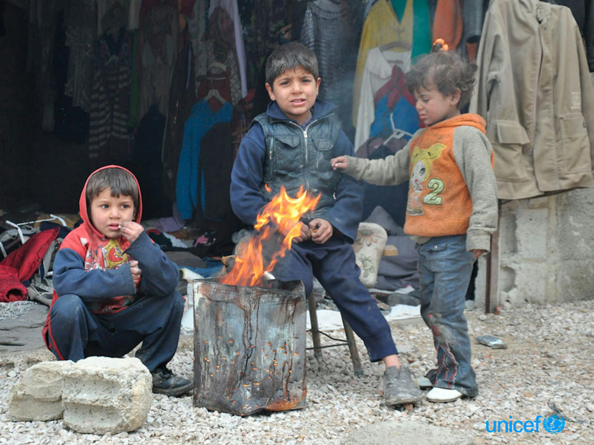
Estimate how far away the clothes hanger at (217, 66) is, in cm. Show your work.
Endpoints: (209, 65), (226, 67)
Physical size ≈ 18.4 cm
Size in the image = √((226 - 209)² + (67 - 65)²) = 17 px
Focal length ≈ 620 px
Distance from the camera = focal length · physical size / size in the image = 620 · 18.4 / 17 = 671.1 cm
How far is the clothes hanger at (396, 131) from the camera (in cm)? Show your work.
Endpoints: (393, 111), (393, 144)
Physical size ≈ 30.3 cm
Size in the image = 144 - 111 = 33 px
Distance from the camera = focal length · physical size / size in the image = 620 · 30.3 / 33 = 569.3 cm
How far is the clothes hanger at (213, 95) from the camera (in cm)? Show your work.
Endpoints: (204, 97), (226, 102)
Physical size ≈ 23.9 cm
Size in the image = √((226 - 204)² + (102 - 97)²) = 23 px
Distance from the camera = focal length · physical size / size in the image = 620 · 23.9 / 23 = 644.3 cm
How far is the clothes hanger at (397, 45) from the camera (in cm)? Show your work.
Endpoints: (379, 46), (411, 47)
Physical size ≈ 28.9 cm
Size in the image = √((411 - 379)² + (47 - 46)²) = 32 px
Distance from the camera = focal length · physical size / size in the image = 620 · 28.9 / 32 = 559.9 cm
